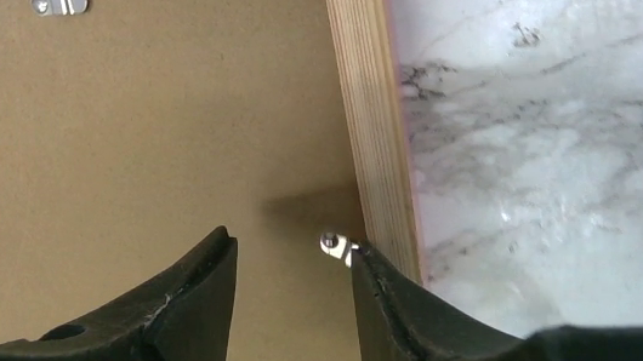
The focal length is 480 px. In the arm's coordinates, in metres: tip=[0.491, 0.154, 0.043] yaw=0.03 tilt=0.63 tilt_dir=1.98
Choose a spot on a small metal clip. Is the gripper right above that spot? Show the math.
Small metal clip: pixel (60, 1)
Where the gripper would land: (312, 222)
Error right in the image ≈ -0.087 m
Error up in the image ≈ 0.079 m
Image right, in the arm's axes = (cos(yaw), sin(yaw)) = (cos(0.03), sin(0.03)) = (1.000, 0.030)
Image up, in the arm's axes = (-sin(yaw), cos(yaw)) = (-0.030, 1.000)
Move = error right * image right + error up * image up = -0.087 * (1.000, 0.030) + 0.079 * (-0.030, 1.000) = (-0.089, 0.076) m
Goal = tip + move = (0.491, 0.154) + (-0.089, 0.076) = (0.402, 0.230) m
Distance to move = sqrt((-0.089)^2 + 0.076^2) = 0.117 m
Lined up (within 0.02 m)? 0.117 >= 0.02, so no
